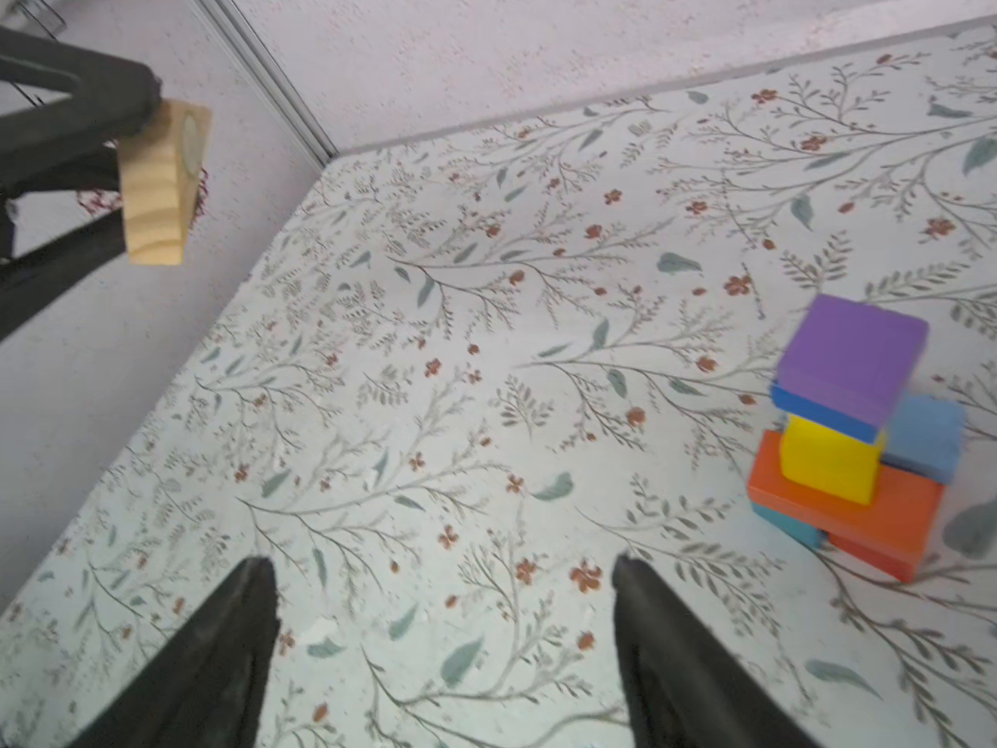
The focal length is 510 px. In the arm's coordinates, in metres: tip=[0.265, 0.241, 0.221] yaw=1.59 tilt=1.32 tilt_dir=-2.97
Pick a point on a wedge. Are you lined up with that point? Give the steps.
Wedge: at (159, 195)
Spot straight below the gripper: (686, 745)
Offset right in the image ≈ -0.048 m
Offset up in the image ≈ 0.080 m
Image right, in the arm's axes = (cos(yaw), sin(yaw)) = (cos(1.59), sin(1.59)) = (-0.019, 1.000)
Image up, in the arm's axes = (-sin(yaw), cos(yaw)) = (-1.000, -0.019)
Move = offset right · image right + offset up · image up = -0.048 · (-0.019, 1.000) + 0.080 · (-1.000, -0.019) = (-0.079, -0.050) m
Goal = tip + move = (0.265, 0.241) + (-0.079, -0.050) = (0.186, 0.191) m
Length of the move = √((-0.079)² + (-0.050)²) = 0.093 m
Lined up (within 0.02 m)? 0.093 ≥ 0.02, so no
